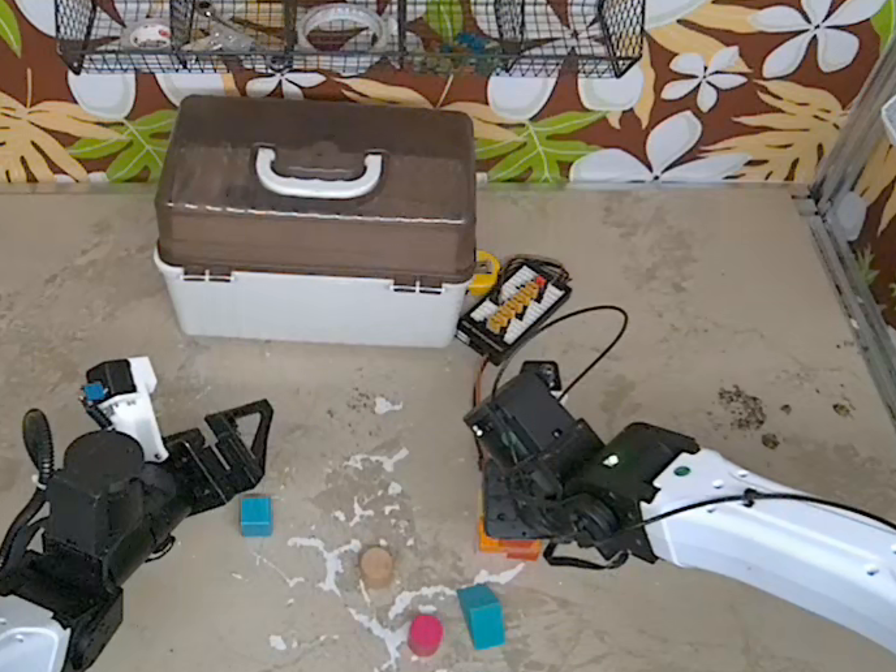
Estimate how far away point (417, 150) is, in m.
0.962
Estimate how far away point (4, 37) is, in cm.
108.9
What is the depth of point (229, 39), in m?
0.969
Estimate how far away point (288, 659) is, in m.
0.866
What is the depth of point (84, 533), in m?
0.651
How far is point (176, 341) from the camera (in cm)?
108.0
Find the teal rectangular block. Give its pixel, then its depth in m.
(483, 614), 0.875 m
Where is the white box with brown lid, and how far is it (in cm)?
(276, 219), 91.3 cm
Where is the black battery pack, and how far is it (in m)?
(529, 291), 1.101 m
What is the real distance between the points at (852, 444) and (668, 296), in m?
0.249
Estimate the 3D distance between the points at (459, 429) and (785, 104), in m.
0.588
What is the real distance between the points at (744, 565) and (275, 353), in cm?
60.7
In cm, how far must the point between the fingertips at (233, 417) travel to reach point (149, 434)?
10.7
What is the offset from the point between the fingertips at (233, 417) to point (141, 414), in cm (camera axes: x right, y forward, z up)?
-6.8, -8.3, 1.4
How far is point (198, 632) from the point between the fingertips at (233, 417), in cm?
20.3
